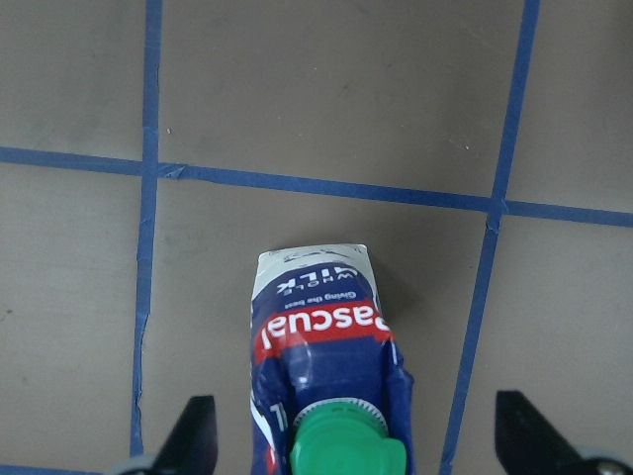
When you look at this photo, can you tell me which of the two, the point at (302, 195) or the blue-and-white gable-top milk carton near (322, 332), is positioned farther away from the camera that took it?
the point at (302, 195)
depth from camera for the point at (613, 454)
~13.9in
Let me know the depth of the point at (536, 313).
~12.9in
